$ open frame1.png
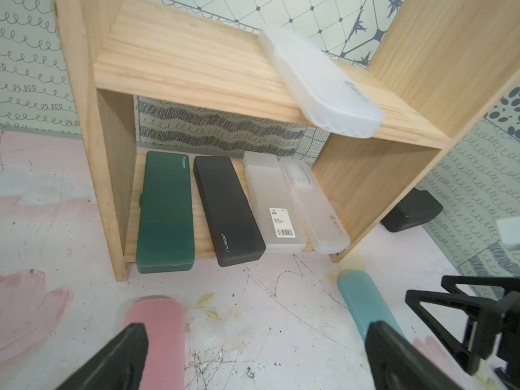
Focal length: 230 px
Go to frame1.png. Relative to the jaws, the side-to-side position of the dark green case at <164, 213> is 12.7 centimeters left.
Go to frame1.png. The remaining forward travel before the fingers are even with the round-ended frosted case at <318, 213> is 31.3 centimeters.
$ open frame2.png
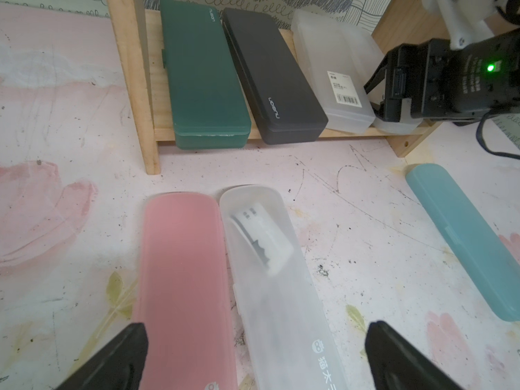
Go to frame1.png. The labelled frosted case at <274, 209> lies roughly 30.2 centimeters from the fingertips.
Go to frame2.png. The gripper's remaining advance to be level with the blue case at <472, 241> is 19.6 centimeters.
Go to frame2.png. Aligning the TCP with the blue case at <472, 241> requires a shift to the right.
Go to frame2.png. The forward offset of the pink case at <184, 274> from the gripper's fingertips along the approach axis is 9.9 centimeters.
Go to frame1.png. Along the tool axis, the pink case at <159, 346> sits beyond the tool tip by 12.1 centimeters.
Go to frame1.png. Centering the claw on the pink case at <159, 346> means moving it 12.1 centimeters left and 19.1 centimeters down.
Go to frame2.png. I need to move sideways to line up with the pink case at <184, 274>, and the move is 6.5 centimeters left.
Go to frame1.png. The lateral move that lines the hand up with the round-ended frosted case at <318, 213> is 11.3 centimeters right.
